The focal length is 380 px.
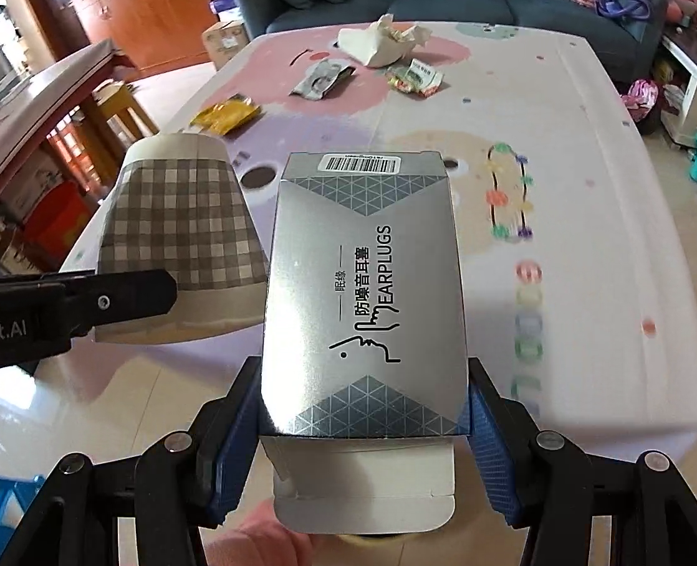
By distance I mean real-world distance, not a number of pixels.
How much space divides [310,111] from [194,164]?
11.18 inches

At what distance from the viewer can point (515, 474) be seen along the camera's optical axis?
0.216 ft

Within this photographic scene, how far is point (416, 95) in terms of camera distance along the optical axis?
1.306 feet

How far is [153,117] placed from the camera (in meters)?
2.027

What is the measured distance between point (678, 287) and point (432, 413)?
26.1 cm

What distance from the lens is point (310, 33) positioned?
0.586 metres

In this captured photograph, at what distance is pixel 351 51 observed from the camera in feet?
1.562

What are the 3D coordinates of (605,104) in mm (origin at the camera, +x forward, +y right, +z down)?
(350, 312, -217)

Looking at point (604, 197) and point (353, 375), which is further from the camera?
point (604, 197)

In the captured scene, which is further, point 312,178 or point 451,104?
point 451,104

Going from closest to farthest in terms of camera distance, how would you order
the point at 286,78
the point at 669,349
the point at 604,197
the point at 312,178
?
the point at 312,178, the point at 669,349, the point at 604,197, the point at 286,78

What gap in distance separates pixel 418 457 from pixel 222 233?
5.10 inches

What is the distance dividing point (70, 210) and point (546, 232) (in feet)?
5.196

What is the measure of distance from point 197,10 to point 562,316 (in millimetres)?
2866

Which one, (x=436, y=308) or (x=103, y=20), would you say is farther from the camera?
(x=103, y=20)

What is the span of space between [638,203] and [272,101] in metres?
0.432

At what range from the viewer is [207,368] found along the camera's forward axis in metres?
0.270

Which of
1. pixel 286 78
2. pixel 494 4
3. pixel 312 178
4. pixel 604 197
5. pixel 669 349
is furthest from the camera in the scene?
pixel 494 4

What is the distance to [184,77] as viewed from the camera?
2321mm

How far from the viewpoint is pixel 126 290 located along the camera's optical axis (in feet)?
0.438

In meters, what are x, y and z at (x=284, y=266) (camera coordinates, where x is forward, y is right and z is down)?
(0.114, -0.019, -0.005)

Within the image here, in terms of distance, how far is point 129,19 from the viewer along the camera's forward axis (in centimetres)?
208.0

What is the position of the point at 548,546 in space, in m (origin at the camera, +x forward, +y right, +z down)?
(0.045, 0.032, 0.044)
